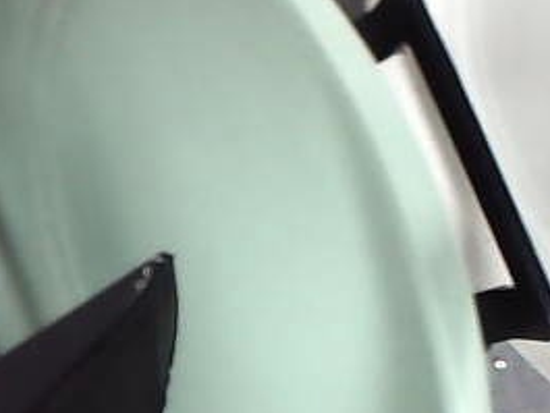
How far is the spot at pixel (7, 48) from me, looking through this camera?
Answer:
10.2in
How far is the spot at pixel (476, 274) from me, looking through this camera?
Answer:
11.4in
How far is the spot at pixel (223, 326) from me, looking through this camera?
Answer:
9.2in
How far is the spot at pixel (243, 133) from me, looking through this camera?
Answer:
8.1in
How far is the spot at pixel (484, 194) from me, looking through this camera?
Answer:
10.4in
How far is the spot at pixel (380, 208) from me, looking through this camera?
Answer:
6.6in
How far into the scene is the spot at pixel (42, 38), counting from the camera?
Answer:
9.9in
what's the real distance the spot at pixel (42, 38) to the spot at pixel (476, 274)
Answer:
5.7in
